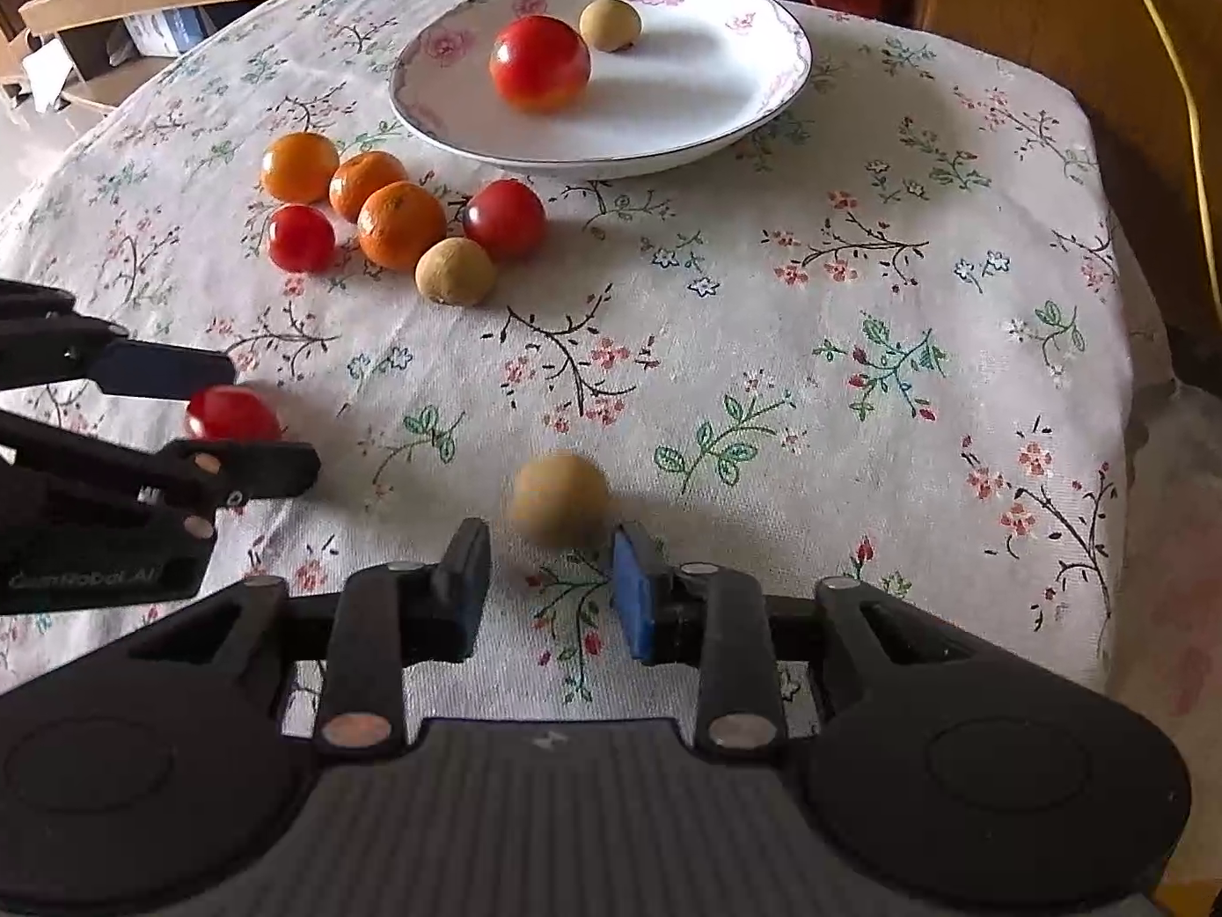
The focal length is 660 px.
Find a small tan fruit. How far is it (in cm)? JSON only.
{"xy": [457, 271], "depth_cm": 20.9}
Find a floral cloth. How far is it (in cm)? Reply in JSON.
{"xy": [843, 342], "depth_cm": 19.1}
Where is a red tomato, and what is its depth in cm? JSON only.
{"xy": [540, 64], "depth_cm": 24.5}
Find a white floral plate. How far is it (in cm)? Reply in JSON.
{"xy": [720, 56], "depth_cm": 27.3}
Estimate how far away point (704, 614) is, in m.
0.09
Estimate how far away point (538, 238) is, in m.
0.23
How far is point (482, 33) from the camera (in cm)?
29.8
